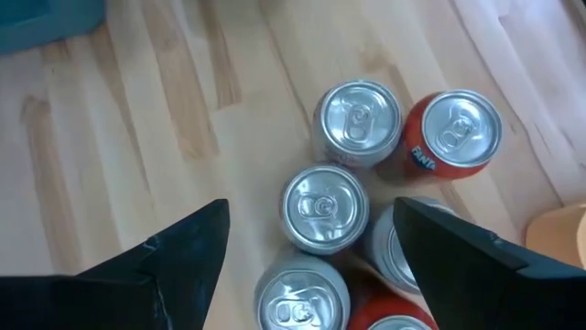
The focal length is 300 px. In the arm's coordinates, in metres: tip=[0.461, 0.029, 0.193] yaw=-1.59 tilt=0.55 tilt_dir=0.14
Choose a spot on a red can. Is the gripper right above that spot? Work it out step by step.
Red can: pixel (446, 149)
Where the gripper would land: (319, 216)
Offset right in the picture ≈ 0.085 m
Offset up in the picture ≈ 0.044 m
Picture right, in the arm's axes = (cos(yaw), sin(yaw)) = (cos(-1.59), sin(-1.59)) = (-0.019, -1.000)
Picture up, in the arm's axes = (-sin(yaw), cos(yaw)) = (1.000, -0.019)
Move = offset right * picture right + offset up * picture up = 0.085 * (-0.019, -1.000) + 0.044 * (1.000, -0.019) = (0.042, -0.086) m
New position = tip + move = (0.461, 0.029) + (0.042, -0.086) = (0.503, -0.057) m
Distance to move = sqrt(0.042^2 + (-0.086)^2) = 0.096 m
Lined up (within 0.02 m)? 0.096 >= 0.02, so no
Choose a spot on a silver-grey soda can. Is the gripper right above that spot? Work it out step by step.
Silver-grey soda can: pixel (357, 115)
Where the gripper would land: (319, 216)
Offset right in the picture ≈ 0.027 m
Offset up in the picture ≈ 0.068 m
Picture right, in the arm's axes = (cos(yaw), sin(yaw)) = (cos(-1.59), sin(-1.59)) = (-0.019, -1.000)
Picture up, in the arm's axes = (-sin(yaw), cos(yaw)) = (1.000, -0.019)
Move = offset right * picture right + offset up * picture up = 0.027 * (-0.019, -1.000) + 0.068 * (1.000, -0.019) = (0.067, -0.028) m
New position = tip + move = (0.461, 0.029) + (0.067, -0.028) = (0.528, 0.001) m
Distance to move = sqrt(0.067^2 + (-0.028)^2) = 0.073 m
Lined up (within 0.02 m)? 0.073 >= 0.02, so no
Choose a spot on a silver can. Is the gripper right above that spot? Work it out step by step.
Silver can: pixel (324, 200)
Where the gripper would land: (319, 216)
Offset right in the picture ≈ 0.003 m
Offset up in the picture ≈ 0.010 m
Picture right, in the arm's axes = (cos(yaw), sin(yaw)) = (cos(-1.59), sin(-1.59)) = (-0.019, -1.000)
Picture up, in the arm's axes = (-sin(yaw), cos(yaw)) = (1.000, -0.019)
Move = offset right * picture right + offset up * picture up = 0.003 * (-0.019, -1.000) + 0.010 * (1.000, -0.019) = (0.010, -0.003) m
New position = tip + move = (0.461, 0.029) + (0.010, -0.003) = (0.471, 0.026) m
Distance to move = sqrt(0.010^2 + (-0.003)^2) = 0.010 m
Lined up (within 0.02 m)? 0.010 < 0.02, so yes
